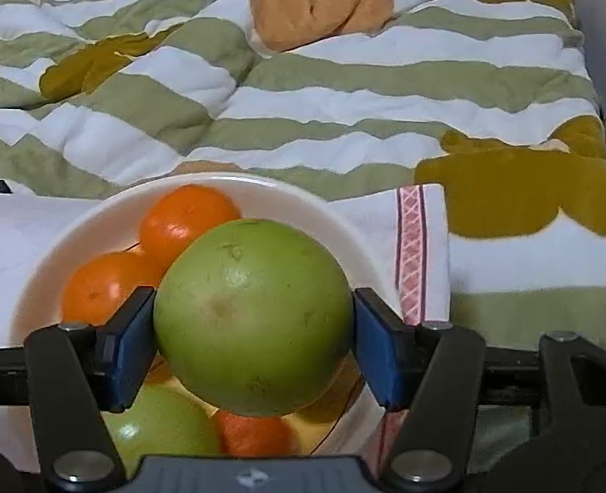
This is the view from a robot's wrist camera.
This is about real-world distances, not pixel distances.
The vector from the spot at pixel (x=164, y=44) to the spot at pixel (x=363, y=257) has a length of 541 mm.
From the viewpoint of this photo, the spot at pixel (x=363, y=257) is 295 mm away.
Comparing the spot at pixel (x=164, y=44) and the spot at pixel (x=224, y=448), the more distant object is the spot at pixel (x=164, y=44).
In this image, the depth of the spot at pixel (x=100, y=8) is roughly 860 mm.
The distance from the camera to the spot at pixel (x=101, y=18) is 840 mm.
Between the spot at pixel (x=151, y=475) and the spot at pixel (x=328, y=436), the more distant from the lens is the spot at pixel (x=328, y=436).
